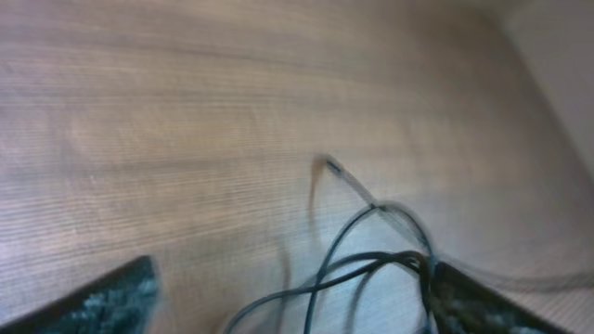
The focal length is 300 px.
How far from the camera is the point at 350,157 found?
305 millimetres

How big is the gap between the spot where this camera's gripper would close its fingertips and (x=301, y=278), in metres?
0.14

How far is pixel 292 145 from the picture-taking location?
275 millimetres

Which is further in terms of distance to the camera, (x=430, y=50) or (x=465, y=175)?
(x=430, y=50)

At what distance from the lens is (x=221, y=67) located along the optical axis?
269 mm

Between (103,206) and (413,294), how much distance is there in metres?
0.26

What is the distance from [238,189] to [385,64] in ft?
0.96

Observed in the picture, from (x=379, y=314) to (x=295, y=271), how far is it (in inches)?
3.33

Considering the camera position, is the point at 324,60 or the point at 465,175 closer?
the point at 324,60

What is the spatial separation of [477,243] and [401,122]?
0.558ft

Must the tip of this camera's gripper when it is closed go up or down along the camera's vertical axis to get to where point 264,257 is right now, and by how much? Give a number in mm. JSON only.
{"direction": "down", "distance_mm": 32}

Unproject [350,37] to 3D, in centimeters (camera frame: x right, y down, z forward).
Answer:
(6.9, -17.1, 39.3)

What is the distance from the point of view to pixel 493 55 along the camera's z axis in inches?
25.62

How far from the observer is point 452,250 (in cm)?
32.7

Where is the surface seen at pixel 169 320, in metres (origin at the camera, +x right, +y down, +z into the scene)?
(-0.076, 0.090, 0.176)

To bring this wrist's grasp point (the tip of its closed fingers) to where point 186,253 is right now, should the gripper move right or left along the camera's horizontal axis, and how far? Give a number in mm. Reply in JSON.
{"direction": "left", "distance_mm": 71}

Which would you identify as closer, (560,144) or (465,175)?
(465,175)

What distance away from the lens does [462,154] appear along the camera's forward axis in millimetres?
418

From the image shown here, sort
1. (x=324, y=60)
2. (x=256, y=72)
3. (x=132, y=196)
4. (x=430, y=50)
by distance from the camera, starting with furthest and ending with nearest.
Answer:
(x=430, y=50), (x=324, y=60), (x=256, y=72), (x=132, y=196)

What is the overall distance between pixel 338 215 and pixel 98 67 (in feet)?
0.72

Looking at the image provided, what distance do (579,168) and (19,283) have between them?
89.0cm

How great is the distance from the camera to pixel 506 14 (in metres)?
0.73

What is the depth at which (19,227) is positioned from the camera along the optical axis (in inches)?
6.27

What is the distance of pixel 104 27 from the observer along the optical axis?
0.751 ft

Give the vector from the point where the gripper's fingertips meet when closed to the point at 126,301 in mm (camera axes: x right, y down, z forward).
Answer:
(-44, 1, -17)

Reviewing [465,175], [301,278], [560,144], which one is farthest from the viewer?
[560,144]

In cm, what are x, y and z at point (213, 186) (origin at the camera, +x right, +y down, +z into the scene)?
(-6.2, 1.3, 22.3)
